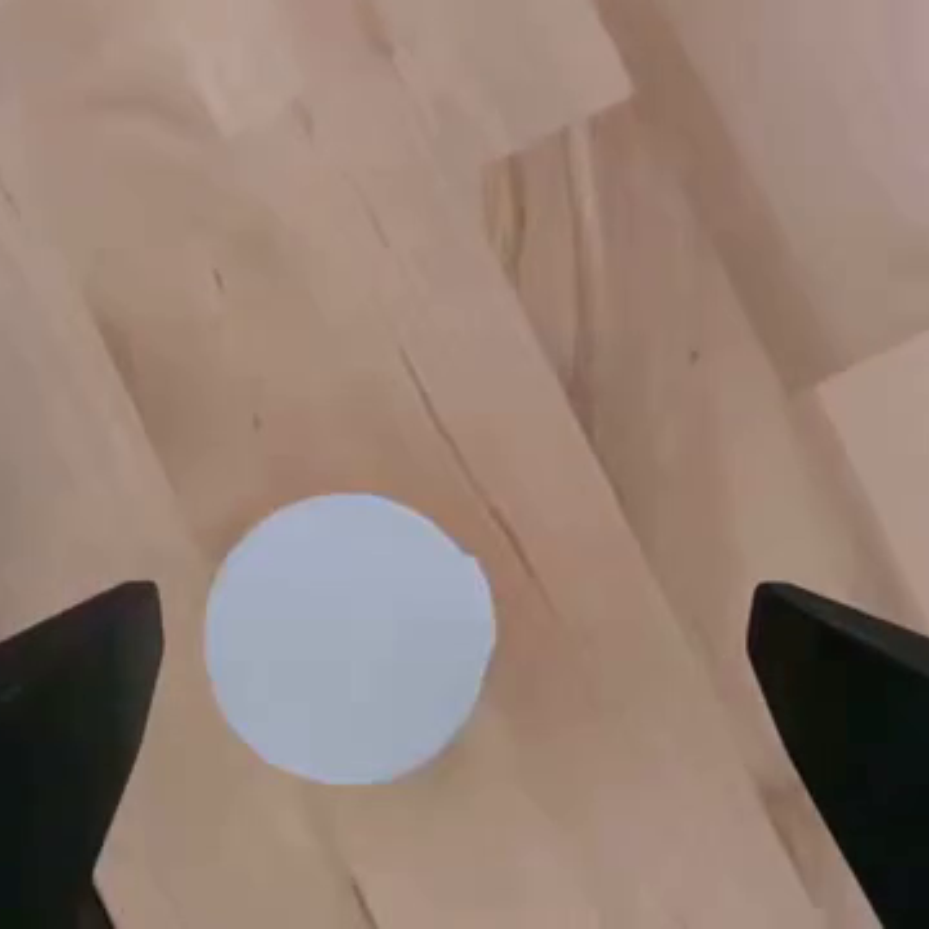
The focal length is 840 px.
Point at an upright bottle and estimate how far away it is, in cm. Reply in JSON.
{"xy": [349, 636], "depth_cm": 12.9}
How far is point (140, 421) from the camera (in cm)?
19.9
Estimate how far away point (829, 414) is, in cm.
19.3
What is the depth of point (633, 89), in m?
0.196
